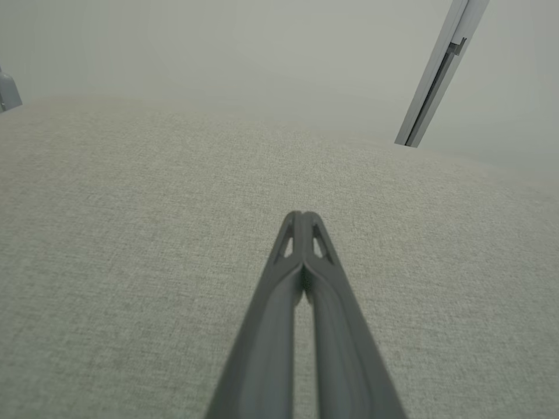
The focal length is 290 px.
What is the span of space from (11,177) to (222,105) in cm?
50.9

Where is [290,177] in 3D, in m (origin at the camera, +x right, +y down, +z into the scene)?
(0.011, -0.031, 0.275)

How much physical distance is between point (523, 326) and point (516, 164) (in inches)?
27.95

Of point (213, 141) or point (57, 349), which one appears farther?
point (213, 141)

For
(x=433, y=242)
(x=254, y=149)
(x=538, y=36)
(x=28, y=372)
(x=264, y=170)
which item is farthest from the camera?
(x=538, y=36)

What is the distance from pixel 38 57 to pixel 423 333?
0.928 metres

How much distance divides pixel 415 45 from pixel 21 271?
2.262 ft

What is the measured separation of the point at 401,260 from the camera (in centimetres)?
20.6

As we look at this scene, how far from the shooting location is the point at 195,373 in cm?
14.3

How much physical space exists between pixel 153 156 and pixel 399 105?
1.859 ft

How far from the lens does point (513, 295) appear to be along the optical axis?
192 millimetres

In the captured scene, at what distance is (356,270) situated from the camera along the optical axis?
0.195 meters

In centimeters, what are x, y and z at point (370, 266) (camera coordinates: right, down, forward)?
(6.5, 4.1, 20.0)

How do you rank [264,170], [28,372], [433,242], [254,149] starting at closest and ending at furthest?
[28,372] < [433,242] < [264,170] < [254,149]

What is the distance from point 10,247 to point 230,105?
57.0 cm

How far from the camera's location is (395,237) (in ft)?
0.739

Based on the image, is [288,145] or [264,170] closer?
[264,170]

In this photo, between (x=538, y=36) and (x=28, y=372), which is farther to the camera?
(x=538, y=36)

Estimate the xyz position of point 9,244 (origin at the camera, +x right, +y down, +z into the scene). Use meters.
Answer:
(-0.167, 0.022, 0.187)

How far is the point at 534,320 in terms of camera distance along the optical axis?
0.178 meters

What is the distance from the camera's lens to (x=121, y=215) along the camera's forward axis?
21.4 cm

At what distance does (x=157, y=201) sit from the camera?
0.230 meters

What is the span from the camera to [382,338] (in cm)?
16.1
